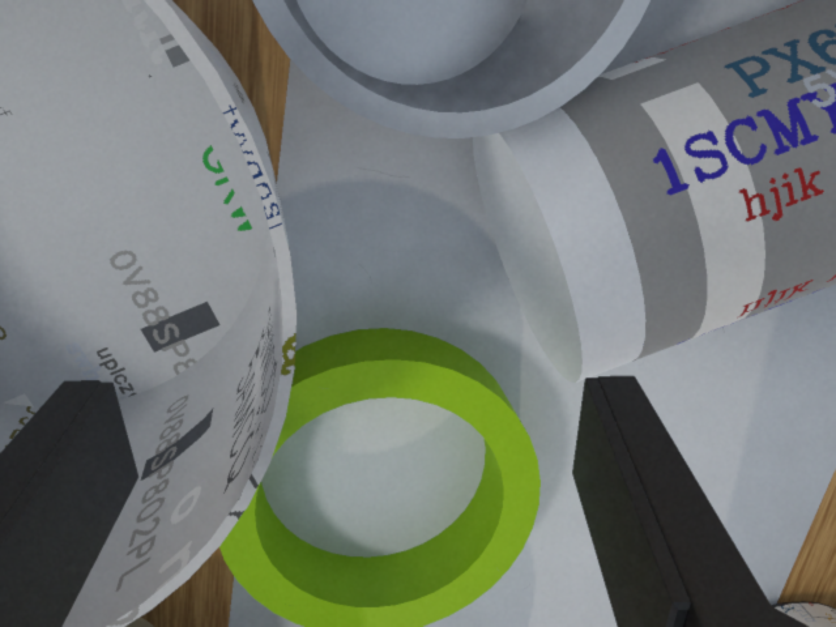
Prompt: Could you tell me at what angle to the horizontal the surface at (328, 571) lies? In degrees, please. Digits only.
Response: 90

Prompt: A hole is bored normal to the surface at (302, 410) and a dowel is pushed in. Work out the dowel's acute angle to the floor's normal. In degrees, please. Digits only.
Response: 0

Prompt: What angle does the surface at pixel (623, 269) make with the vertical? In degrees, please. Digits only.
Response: 85

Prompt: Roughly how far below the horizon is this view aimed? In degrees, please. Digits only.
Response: 68

